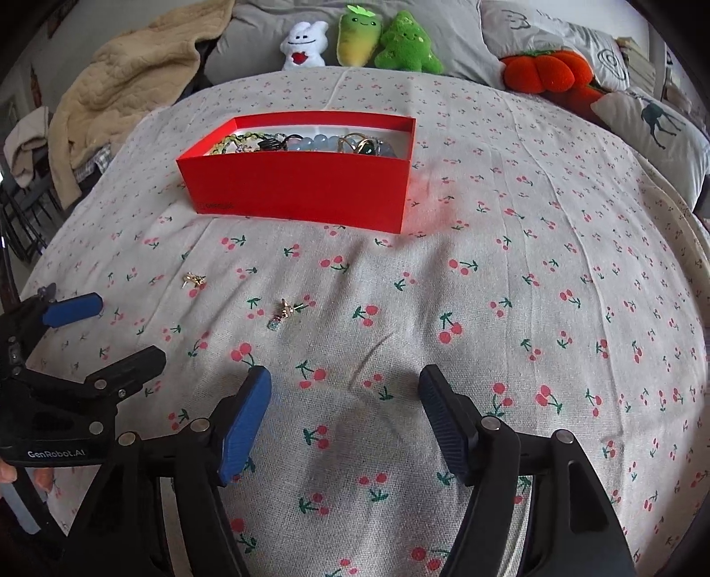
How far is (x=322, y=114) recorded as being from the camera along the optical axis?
0.20 m

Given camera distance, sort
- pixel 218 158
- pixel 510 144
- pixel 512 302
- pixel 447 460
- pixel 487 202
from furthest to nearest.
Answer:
pixel 510 144 > pixel 487 202 > pixel 218 158 > pixel 512 302 > pixel 447 460

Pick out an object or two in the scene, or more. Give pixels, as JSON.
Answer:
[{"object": "tan blanket", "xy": [124, 89]}]

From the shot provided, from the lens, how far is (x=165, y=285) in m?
0.16

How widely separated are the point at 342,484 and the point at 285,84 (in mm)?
568

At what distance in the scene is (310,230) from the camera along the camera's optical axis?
0.589 ft

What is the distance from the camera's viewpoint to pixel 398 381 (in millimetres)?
115

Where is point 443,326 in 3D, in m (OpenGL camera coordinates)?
(0.050, -0.014, -0.134)

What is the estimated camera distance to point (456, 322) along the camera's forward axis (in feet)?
0.44

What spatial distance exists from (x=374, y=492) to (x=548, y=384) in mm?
97

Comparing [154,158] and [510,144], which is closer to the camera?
[510,144]

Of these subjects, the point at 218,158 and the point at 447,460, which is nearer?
the point at 447,460

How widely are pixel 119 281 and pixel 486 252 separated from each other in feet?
0.92

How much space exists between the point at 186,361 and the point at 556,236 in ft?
0.88

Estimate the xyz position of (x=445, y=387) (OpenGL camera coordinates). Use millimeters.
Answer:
(36, -33, -92)

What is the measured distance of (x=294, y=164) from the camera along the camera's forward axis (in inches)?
6.13

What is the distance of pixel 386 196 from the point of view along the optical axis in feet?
0.53

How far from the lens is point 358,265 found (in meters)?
0.16
